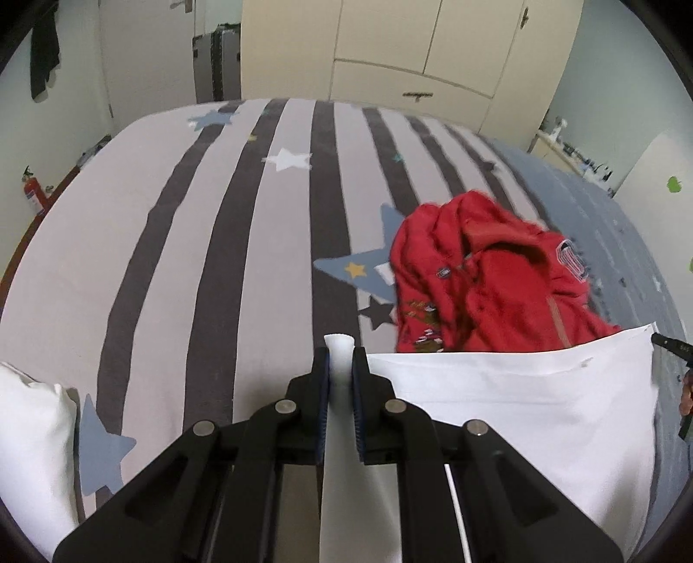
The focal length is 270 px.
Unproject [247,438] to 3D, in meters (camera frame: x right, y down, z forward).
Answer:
(-0.026, 0.042, 0.063)

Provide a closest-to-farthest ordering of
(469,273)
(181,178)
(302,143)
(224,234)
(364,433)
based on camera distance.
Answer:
(364,433), (469,273), (224,234), (181,178), (302,143)

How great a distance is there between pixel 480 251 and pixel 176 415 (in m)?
0.282

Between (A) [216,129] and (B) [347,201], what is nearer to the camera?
(B) [347,201]

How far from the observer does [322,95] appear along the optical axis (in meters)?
0.949

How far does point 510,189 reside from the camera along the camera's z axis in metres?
0.398

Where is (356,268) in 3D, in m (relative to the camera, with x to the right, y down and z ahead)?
(0.016, -0.016, 0.248)

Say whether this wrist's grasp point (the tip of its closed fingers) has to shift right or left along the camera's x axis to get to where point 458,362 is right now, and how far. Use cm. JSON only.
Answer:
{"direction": "right", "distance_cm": 8.8}

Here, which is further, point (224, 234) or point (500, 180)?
point (500, 180)

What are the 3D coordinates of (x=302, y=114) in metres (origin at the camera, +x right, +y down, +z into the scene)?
(-0.072, -0.328, 0.436)

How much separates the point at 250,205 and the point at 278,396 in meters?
0.204

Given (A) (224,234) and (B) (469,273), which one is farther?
(A) (224,234)

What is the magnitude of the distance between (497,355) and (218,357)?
215mm

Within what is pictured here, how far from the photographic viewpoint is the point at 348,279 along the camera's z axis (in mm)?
241

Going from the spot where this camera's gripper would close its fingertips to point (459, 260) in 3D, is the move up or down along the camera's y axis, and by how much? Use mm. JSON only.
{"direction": "up", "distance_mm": 56}

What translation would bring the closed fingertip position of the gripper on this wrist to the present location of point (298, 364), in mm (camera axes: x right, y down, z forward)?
(-30, 24, 62)

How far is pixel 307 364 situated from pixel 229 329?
0.068 m

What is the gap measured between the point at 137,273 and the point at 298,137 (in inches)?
12.14

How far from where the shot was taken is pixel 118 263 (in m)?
0.216

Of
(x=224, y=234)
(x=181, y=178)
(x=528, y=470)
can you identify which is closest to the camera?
(x=528, y=470)

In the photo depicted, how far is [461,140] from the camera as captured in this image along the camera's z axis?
48.5 cm

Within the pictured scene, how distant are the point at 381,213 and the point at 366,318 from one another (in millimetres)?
136

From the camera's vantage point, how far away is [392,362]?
0.182 m

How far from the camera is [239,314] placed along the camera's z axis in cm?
20.8

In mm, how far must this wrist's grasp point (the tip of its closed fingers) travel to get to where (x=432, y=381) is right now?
88

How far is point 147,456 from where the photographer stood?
0.425 ft

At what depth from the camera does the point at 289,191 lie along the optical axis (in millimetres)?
297
